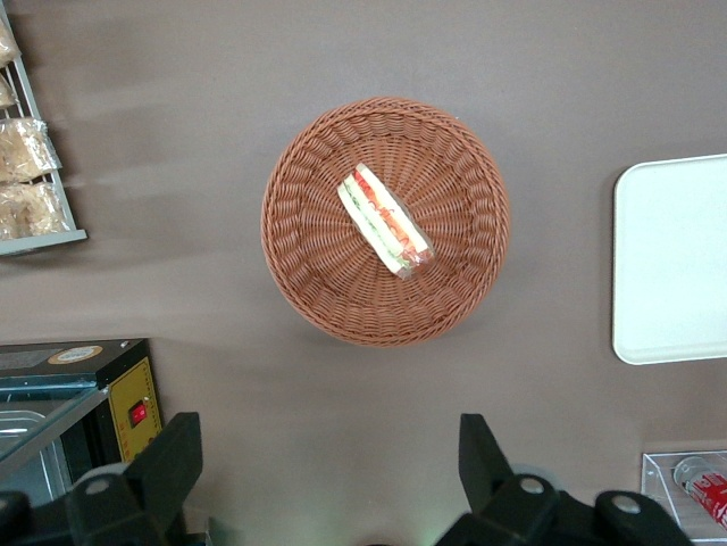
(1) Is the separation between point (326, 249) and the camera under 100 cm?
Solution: Yep.
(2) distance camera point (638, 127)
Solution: ~53.4 cm.
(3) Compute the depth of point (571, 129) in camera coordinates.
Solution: ~53.8 cm.
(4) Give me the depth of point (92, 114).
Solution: ~55.9 cm.
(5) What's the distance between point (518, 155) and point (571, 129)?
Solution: ~7.0 cm.
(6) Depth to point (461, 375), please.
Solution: ~61.5 cm.
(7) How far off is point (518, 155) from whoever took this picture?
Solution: ~54.8 cm.
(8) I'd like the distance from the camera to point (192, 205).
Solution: ~57.9 cm.
